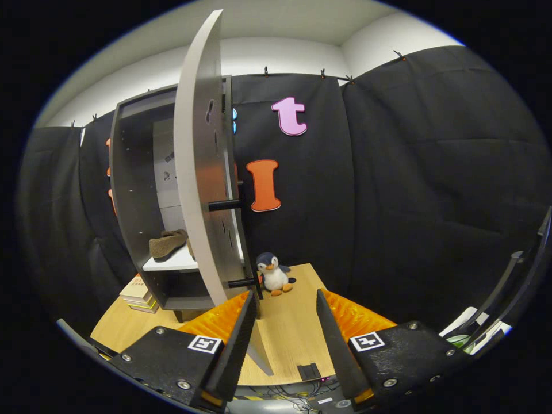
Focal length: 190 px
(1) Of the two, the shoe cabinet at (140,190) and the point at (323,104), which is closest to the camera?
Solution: the shoe cabinet at (140,190)
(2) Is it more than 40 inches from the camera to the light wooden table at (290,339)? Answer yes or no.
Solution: no
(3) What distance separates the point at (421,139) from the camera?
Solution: ~22.3 inches
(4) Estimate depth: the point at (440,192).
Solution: ~21.4 inches
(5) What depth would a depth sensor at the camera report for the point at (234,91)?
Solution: ~31.9 inches
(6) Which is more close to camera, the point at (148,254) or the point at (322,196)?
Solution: the point at (148,254)
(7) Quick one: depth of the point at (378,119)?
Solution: ~30.0 inches
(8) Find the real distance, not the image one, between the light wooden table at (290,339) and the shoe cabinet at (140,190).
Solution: ~30.9 inches
